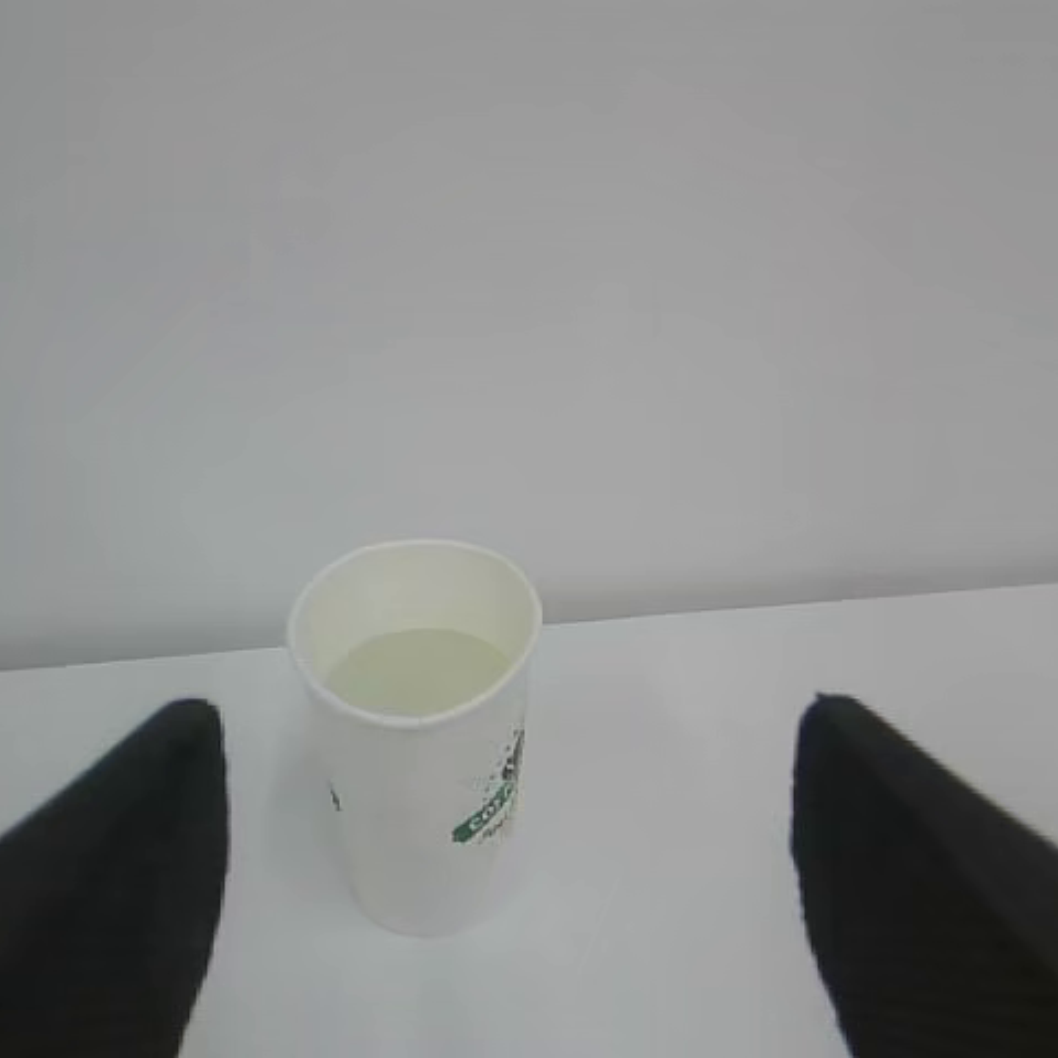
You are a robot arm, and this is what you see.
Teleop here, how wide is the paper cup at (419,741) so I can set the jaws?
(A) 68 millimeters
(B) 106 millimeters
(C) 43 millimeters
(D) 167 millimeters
(A)
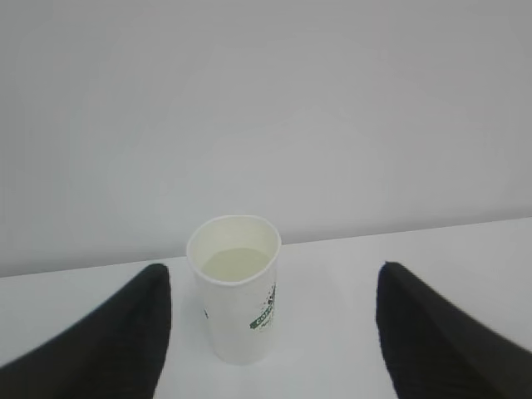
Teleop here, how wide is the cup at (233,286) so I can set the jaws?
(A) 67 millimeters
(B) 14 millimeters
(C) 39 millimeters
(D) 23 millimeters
(A)
